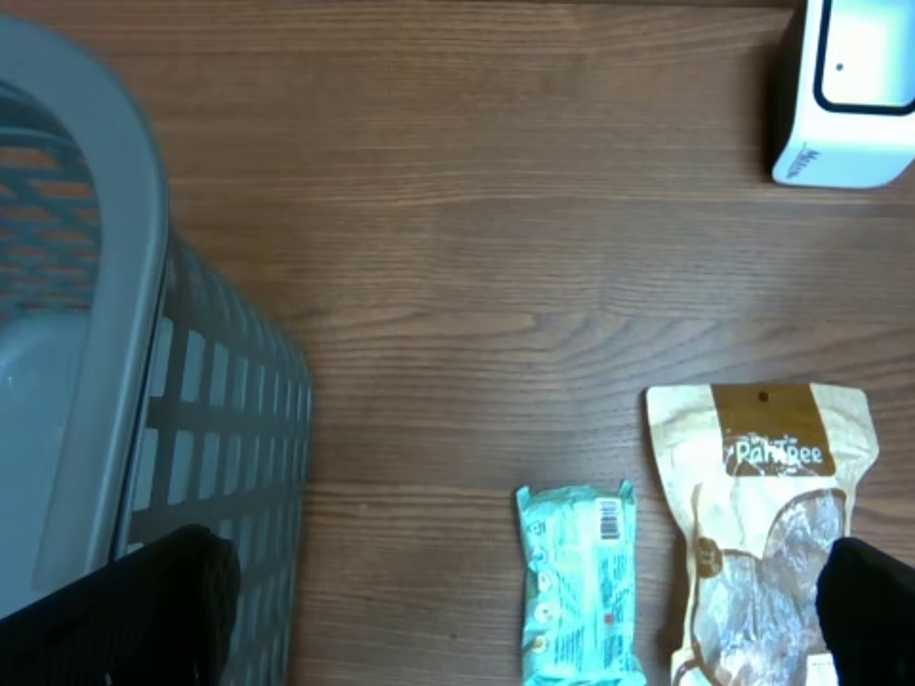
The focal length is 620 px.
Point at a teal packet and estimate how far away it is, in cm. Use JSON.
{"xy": [578, 521], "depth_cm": 39.5}
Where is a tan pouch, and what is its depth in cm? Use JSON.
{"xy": [763, 448], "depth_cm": 39.0}
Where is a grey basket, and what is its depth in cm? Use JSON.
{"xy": [111, 393], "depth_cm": 13.1}
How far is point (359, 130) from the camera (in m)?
0.468
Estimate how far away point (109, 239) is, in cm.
13.4
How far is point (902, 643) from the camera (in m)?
0.076
